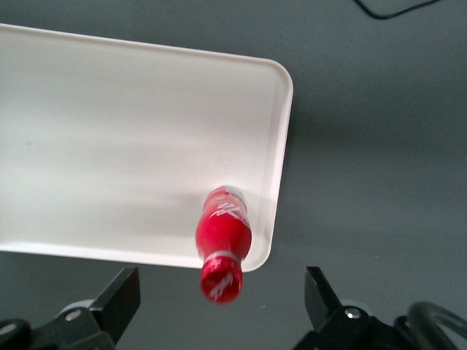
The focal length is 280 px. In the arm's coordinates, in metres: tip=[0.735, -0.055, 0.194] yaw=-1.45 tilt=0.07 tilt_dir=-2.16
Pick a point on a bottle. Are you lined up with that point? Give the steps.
Bottle: at (222, 243)
Where the gripper would land: (219, 252)
Error right in the picture ≈ 0.002 m
Error up in the picture ≈ 0.000 m
Picture right, in the arm's axes = (cos(yaw), sin(yaw)) = (cos(-1.45), sin(-1.45)) = (0.121, -0.993)
Picture up, in the arm's axes = (-sin(yaw), cos(yaw)) = (0.993, 0.121)
Move = error right * picture right + error up * picture up = 0.002 * (0.121, -0.993) + 0.000 * (0.993, 0.121) = (0.000, -0.002) m
Goal = tip + move = (0.735, -0.055) + (0.000, -0.002) = (0.735, -0.057) m
Length of the move = sqrt(0.000^2 + (-0.002)^2) = 0.002 m
Lined up (within 0.02 m)? 0.002 < 0.02, so yes
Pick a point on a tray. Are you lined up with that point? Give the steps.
Tray: at (110, 146)
Where the gripper would land: (219, 252)
Error right in the picture ≈ -0.127 m
Error up in the picture ≈ 0.059 m
Picture right, in the arm's axes = (cos(yaw), sin(yaw)) = (cos(-1.45), sin(-1.45)) = (0.121, -0.993)
Picture up, in the arm's axes = (-sin(yaw), cos(yaw)) = (0.993, 0.121)
Move = error right * picture right + error up * picture up = -0.127 * (0.121, -0.993) + 0.059 * (0.993, 0.121) = (0.043, 0.133) m
Goal = tip + move = (0.735, -0.055) + (0.043, 0.133) = (0.778, 0.078) m
Length of the move = sqrt(0.043^2 + 0.133^2) = 0.140 m
Lined up (within 0.02 m)? 0.140 >= 0.02, so no
